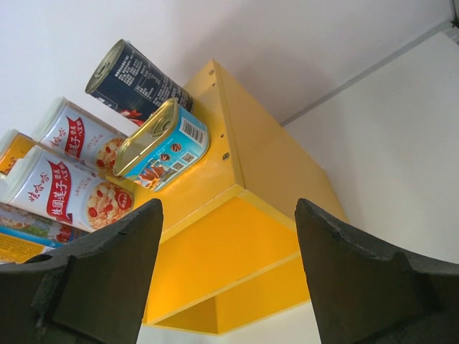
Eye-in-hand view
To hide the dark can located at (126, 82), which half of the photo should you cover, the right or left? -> Left
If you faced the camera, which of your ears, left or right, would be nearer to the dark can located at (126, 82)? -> Right
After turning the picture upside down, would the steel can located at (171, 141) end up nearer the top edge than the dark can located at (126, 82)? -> Yes
